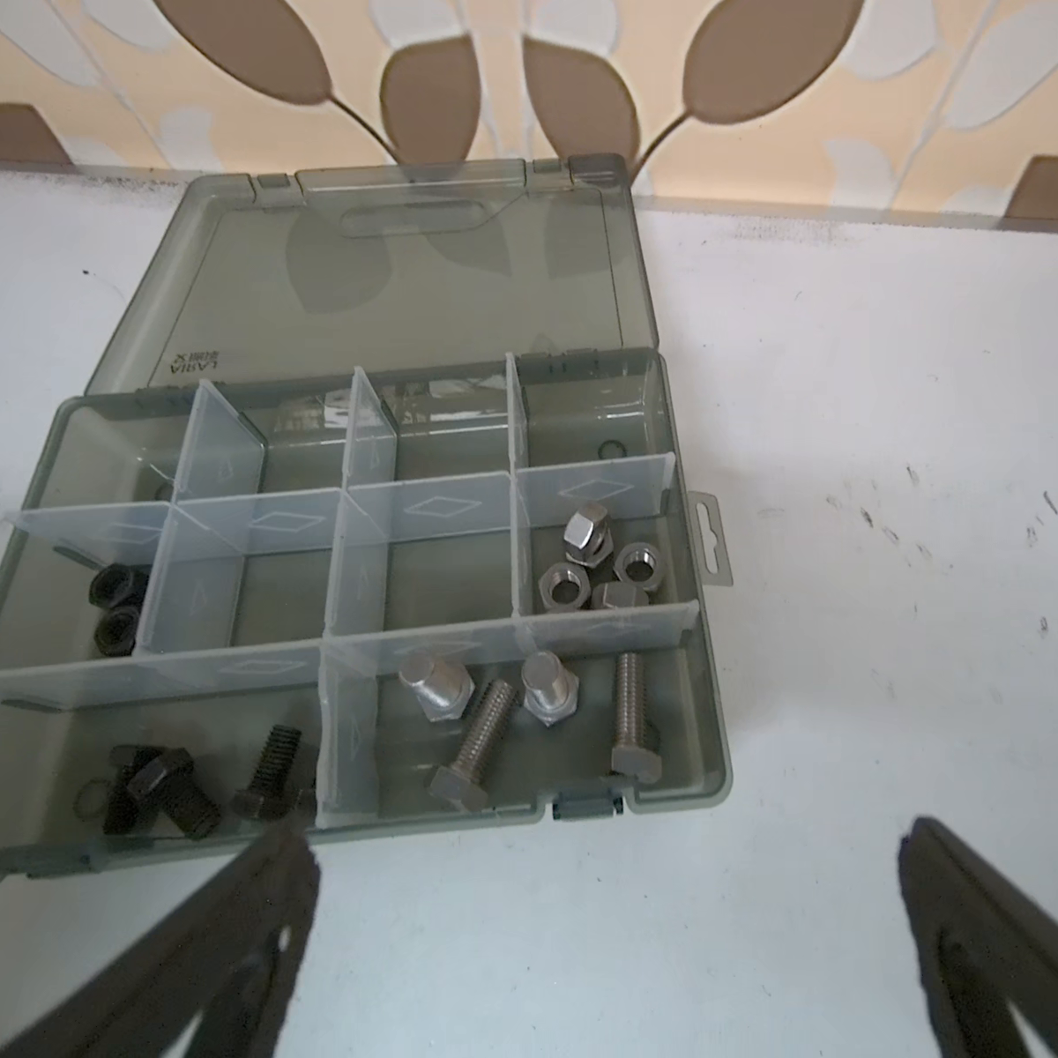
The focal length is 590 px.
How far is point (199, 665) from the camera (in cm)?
23.3
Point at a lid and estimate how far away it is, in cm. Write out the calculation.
Location: (402, 266)
Edge pixels: (139, 285), (638, 246)
Size in the image = √((638 - 139)² + (285 - 246)²) = 501 px
True size ≈ 32.8 cm
Depth = focal length · true size / size in the image = 590 · 32.8 / 501 = 38.6 cm
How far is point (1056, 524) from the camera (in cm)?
31.0
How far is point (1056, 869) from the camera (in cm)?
24.2
